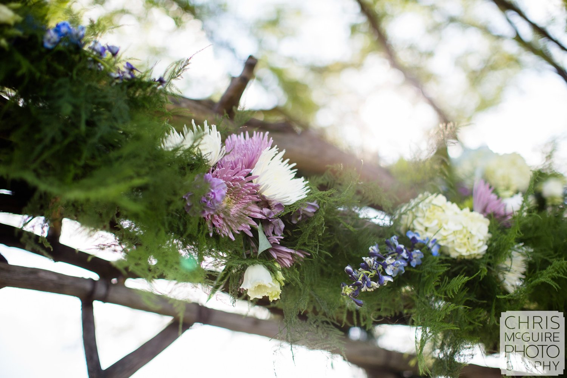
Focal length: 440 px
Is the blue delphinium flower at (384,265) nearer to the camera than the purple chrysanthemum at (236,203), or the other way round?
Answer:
the purple chrysanthemum
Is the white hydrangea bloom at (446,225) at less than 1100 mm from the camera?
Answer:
yes
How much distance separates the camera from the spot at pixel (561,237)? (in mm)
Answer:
approximately 850 mm
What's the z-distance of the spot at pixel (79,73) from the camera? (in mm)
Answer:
approximately 522 mm
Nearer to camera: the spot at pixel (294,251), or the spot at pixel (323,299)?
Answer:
the spot at pixel (294,251)
